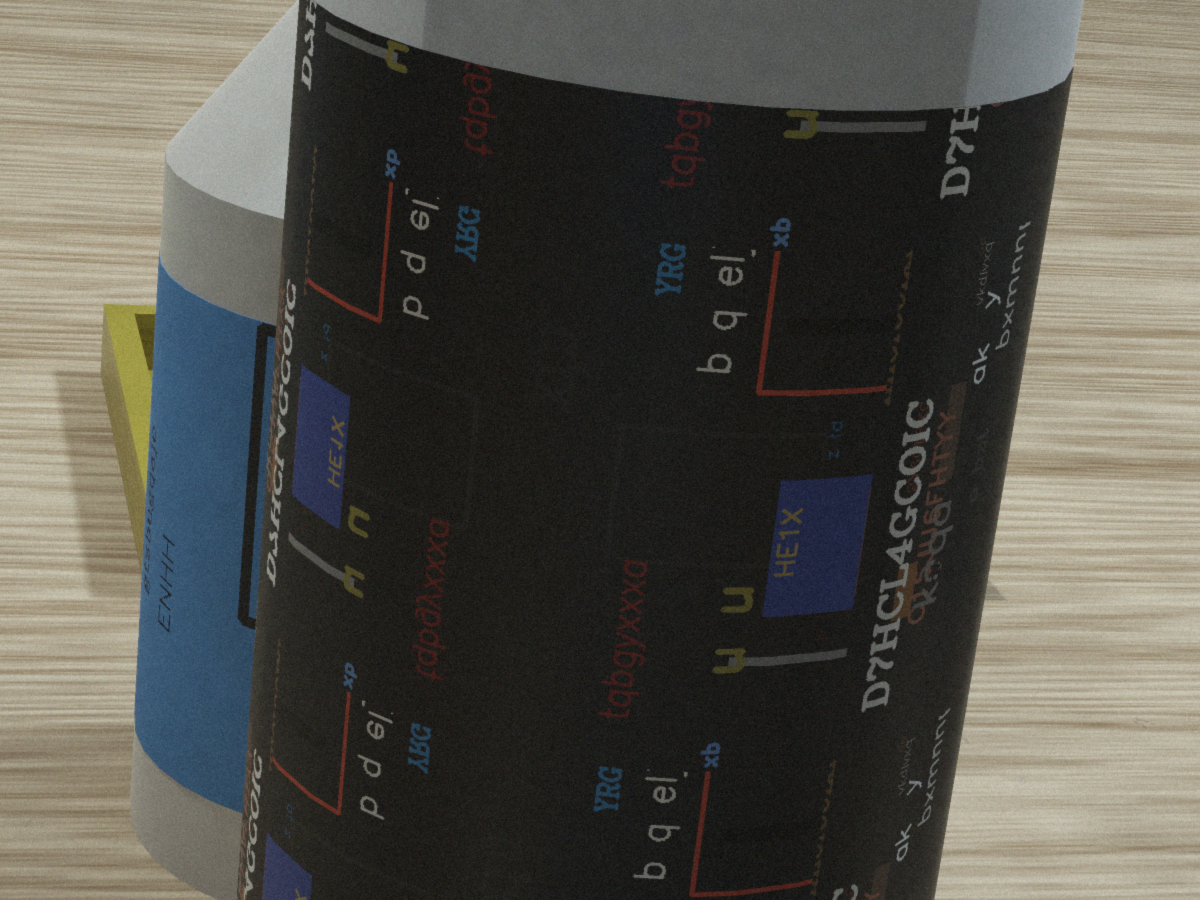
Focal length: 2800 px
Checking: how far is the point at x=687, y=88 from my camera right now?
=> 9.4 in.
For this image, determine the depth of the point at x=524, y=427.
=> 9.9 in.
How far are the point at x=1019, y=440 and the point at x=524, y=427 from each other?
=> 15.3 in.
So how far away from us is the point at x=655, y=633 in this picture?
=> 10.1 in.
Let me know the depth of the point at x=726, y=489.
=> 10.0 in.
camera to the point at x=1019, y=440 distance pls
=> 24.7 in.
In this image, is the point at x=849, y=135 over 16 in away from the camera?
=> No.
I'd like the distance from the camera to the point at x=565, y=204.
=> 9.6 in.
